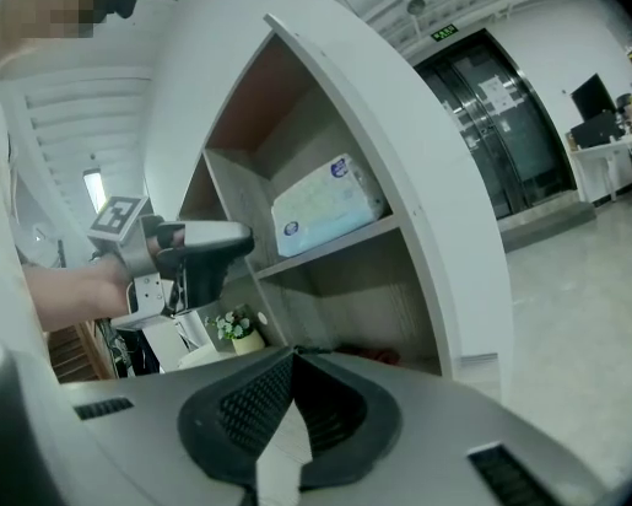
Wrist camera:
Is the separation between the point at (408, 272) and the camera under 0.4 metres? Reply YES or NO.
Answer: YES.
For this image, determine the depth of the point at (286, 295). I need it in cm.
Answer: Depth: 34.9 centimetres.
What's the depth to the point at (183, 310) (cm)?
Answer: 18.9 centimetres or so.
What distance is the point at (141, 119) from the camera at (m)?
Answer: 1.092 metres.
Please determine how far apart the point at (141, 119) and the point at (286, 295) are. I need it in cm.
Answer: Around 224.6 centimetres.
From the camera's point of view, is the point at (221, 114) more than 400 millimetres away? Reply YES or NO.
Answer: NO.
